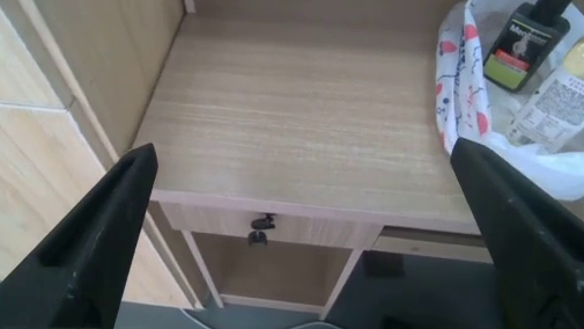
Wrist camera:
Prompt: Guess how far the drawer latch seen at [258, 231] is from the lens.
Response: 45.6 centimeters

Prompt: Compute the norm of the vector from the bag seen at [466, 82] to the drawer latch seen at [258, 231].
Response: 29.2 centimeters

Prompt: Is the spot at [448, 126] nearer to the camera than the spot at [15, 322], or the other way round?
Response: The spot at [15, 322]

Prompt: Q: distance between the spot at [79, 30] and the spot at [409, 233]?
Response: 43.0 centimeters

